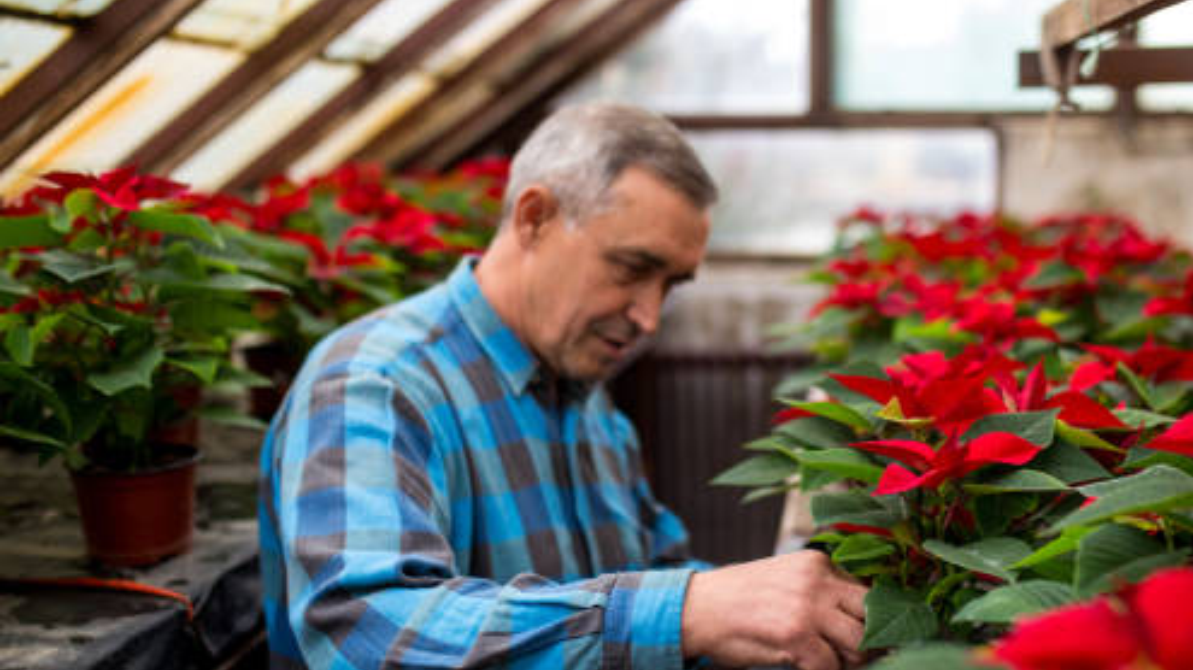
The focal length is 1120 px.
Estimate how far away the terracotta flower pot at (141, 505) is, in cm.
134.0
